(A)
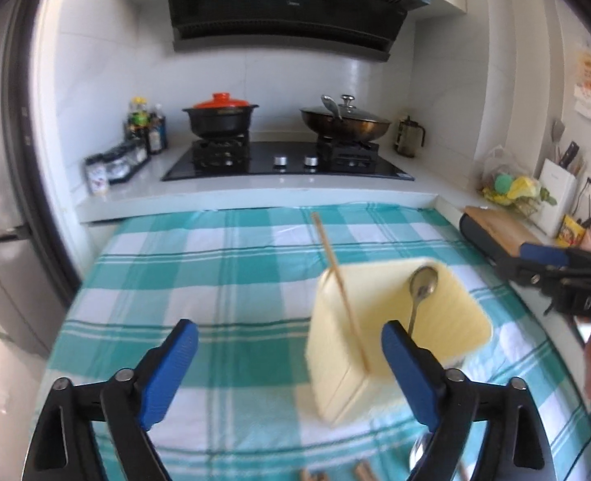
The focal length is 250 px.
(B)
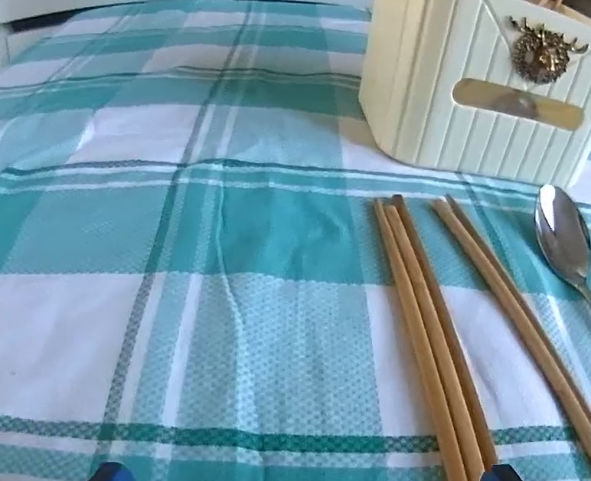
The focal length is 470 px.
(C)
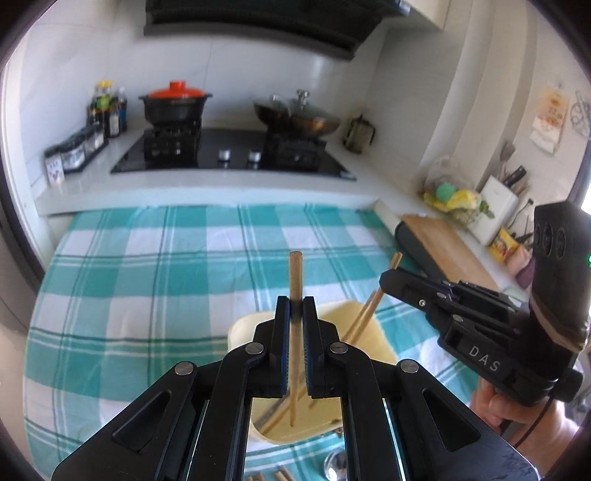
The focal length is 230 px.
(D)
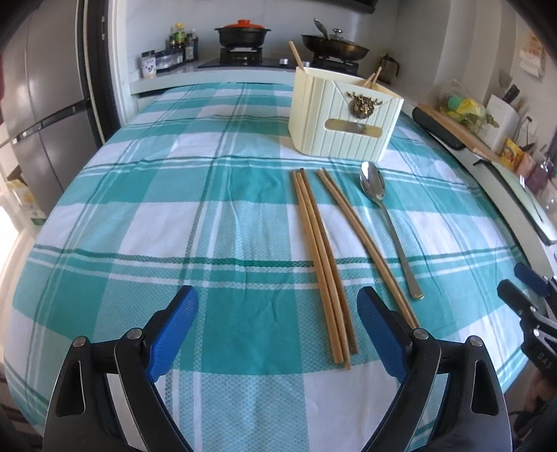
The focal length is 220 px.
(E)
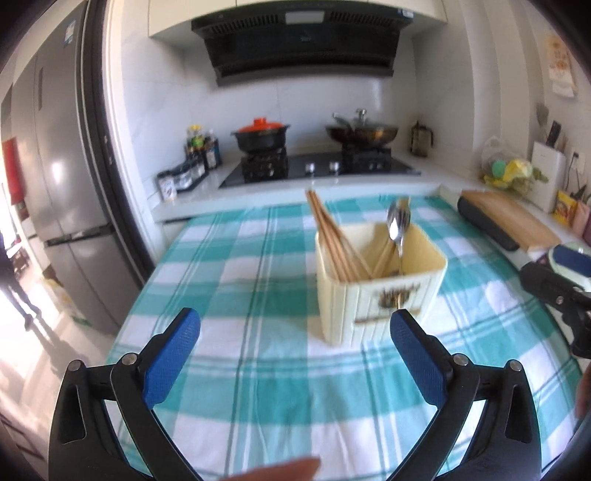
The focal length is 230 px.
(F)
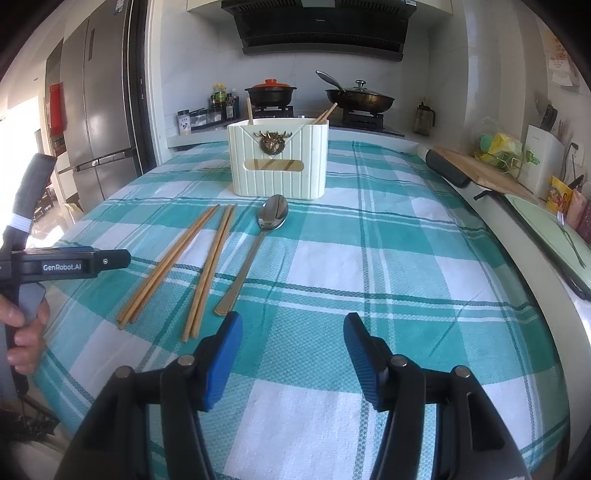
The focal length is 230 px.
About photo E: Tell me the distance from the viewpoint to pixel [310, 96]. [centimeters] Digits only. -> 100.0
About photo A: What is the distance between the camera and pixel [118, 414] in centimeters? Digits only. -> 4.7
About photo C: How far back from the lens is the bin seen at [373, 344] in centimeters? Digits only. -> 23.0
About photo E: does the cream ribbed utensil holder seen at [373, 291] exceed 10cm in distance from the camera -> yes
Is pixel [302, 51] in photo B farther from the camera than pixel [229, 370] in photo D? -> yes
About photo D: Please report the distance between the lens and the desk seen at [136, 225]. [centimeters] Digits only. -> 20.3
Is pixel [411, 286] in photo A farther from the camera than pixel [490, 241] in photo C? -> no
